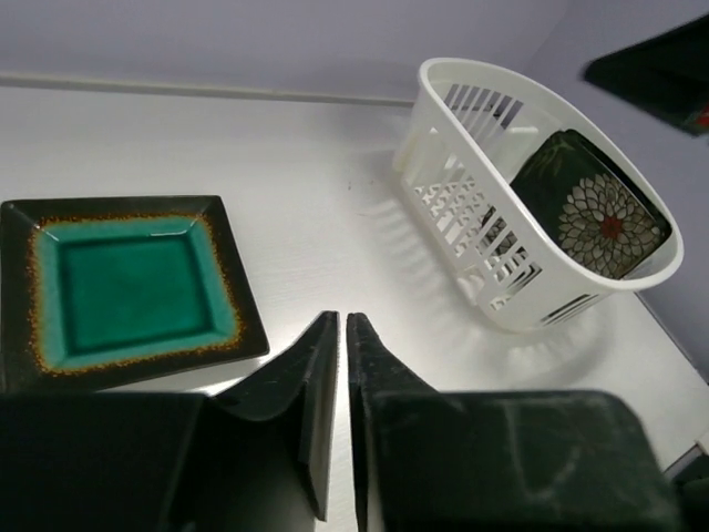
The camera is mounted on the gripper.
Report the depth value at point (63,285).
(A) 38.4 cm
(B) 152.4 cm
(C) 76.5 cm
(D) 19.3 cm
A
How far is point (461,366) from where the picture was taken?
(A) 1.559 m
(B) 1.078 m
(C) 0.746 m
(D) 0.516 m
D
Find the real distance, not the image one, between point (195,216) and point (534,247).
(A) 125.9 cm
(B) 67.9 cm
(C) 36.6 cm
C
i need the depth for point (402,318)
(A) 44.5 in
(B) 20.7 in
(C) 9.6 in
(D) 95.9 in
B
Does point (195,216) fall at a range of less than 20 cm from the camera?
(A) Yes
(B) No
B
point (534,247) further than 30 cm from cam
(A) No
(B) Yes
B
